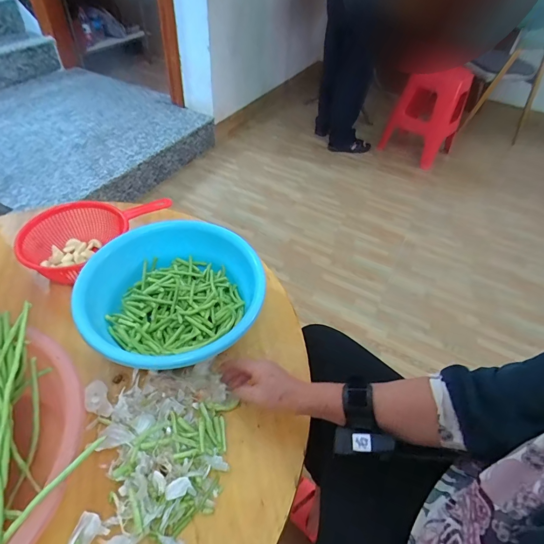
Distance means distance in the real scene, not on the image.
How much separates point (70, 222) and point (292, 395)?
23.06 inches

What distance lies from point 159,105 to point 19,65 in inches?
27.96

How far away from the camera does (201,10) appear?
1431mm

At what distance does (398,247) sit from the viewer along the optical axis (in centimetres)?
145.1

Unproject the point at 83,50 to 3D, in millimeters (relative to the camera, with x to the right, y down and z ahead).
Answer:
(-1105, -1302, 2026)

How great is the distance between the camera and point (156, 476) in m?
0.427

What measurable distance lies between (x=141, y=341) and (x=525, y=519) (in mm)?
490

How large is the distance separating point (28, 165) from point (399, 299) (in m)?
1.535

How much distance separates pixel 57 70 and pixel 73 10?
1.152ft

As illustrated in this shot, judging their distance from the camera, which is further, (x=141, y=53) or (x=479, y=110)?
(x=141, y=53)

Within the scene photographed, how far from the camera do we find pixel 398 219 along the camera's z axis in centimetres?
153.5

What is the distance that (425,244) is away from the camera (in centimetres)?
146.5

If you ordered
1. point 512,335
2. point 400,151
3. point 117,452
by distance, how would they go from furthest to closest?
1. point 400,151
2. point 512,335
3. point 117,452

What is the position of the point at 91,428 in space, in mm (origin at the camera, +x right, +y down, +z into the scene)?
(-255, 222, 489)

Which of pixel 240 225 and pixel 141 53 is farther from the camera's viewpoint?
pixel 141 53

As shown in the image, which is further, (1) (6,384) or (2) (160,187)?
(2) (160,187)

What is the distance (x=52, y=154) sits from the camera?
143.7 centimetres

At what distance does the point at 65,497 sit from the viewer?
1.399 feet

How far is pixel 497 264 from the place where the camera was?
4.595ft

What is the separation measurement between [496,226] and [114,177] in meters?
1.690

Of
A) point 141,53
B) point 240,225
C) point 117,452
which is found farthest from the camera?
point 141,53

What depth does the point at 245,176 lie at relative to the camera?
5.545 ft

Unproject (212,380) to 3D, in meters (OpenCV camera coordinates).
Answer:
(-0.092, 0.168, 0.536)
